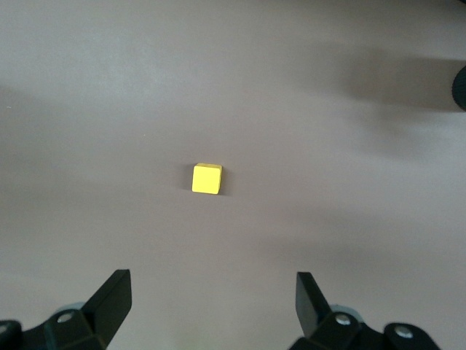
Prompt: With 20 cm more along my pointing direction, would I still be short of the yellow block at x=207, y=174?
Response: yes

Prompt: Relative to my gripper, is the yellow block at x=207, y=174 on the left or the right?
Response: left

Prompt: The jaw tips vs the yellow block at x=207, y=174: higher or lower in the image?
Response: lower

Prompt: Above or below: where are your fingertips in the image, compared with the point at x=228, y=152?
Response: below

